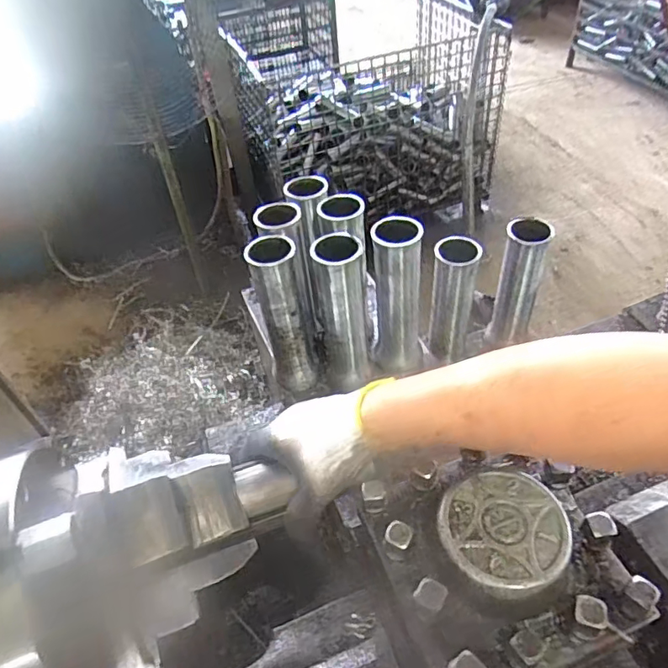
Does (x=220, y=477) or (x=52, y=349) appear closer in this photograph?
(x=220, y=477)

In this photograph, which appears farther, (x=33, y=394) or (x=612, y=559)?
(x=33, y=394)

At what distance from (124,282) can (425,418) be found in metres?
2.126

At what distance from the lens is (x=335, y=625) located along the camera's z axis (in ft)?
1.757

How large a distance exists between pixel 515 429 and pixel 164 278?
2158mm

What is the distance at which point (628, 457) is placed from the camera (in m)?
0.287

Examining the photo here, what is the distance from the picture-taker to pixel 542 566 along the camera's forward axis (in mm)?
323

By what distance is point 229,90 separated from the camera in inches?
79.96

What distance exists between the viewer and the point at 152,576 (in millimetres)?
413

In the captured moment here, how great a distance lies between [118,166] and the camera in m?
2.205

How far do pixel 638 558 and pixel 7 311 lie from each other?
236.6cm

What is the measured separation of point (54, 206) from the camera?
2213 millimetres

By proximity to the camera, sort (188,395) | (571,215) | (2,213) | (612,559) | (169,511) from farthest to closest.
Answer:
(571,215), (2,213), (188,395), (169,511), (612,559)

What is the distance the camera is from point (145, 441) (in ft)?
3.459

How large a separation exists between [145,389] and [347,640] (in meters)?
0.783

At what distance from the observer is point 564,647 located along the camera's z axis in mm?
334

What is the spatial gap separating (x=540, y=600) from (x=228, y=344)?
1330 millimetres

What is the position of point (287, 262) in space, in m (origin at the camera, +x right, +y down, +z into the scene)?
(-0.047, -0.071, 0.526)

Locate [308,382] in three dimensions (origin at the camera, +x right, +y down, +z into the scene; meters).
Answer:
(-0.031, 0.058, 0.629)

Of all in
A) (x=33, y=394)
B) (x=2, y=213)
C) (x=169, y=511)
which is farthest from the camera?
(x=2, y=213)

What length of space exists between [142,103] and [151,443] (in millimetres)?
1079

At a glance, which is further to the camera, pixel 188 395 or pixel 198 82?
pixel 198 82

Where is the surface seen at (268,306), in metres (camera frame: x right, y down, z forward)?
(-0.069, -0.029, 0.554)
